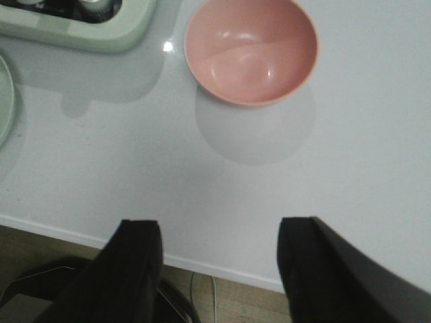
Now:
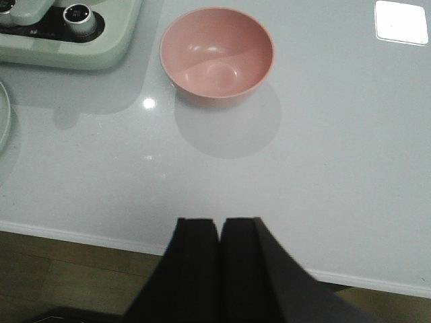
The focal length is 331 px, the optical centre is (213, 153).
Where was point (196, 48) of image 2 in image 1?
[225, 34]
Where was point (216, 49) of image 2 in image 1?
[249, 36]
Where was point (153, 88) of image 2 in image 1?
[173, 76]
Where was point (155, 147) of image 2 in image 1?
[171, 147]
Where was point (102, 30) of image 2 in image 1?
[119, 8]
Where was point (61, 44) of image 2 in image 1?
[71, 23]
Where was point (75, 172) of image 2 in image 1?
[83, 169]
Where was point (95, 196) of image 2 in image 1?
[103, 198]
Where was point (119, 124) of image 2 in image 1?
[133, 116]
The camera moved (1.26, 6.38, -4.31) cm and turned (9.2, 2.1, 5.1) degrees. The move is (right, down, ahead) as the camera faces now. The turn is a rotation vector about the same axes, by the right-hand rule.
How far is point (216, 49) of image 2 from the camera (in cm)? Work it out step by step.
Same point in image 1: (249, 36)
Lens distortion: small
Without the rotation = (249, 36) rotated by (-9.2, -2.1, -5.1) degrees = (228, 91)
Shift in y = 91 − 49 = 42 px
Pixels from centre = 91 − 153 = -62 px
Depth = (focal length × move down − pixels from centre × move ahead) ÷ shift = (331 × 6.38 − (-62) × (-4.31)) ÷ 42 = (2111.78 − 267.22) ÷ 42 = 1844.56 ÷ 42 = 43.9 cm
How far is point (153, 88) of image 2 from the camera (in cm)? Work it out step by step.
Same point in image 1: (173, 76)
Lens distortion: small
Without the rotation = (173, 76) rotated by (-9.2, -2.1, -5.1) degrees = (157, 134)
Shift in y = 134 − 88 = 46 px
Pixels from centre = 134 − 153 = -19 px
Depth = (focal length × move down − pixels from centre × move ahead) ÷ shift = (331 × 6.38 − (-19) × (-4.31)) ÷ 46 = (2111.78 − 81.89) ÷ 46 = 2029.89 ÷ 46 = 44.1 cm
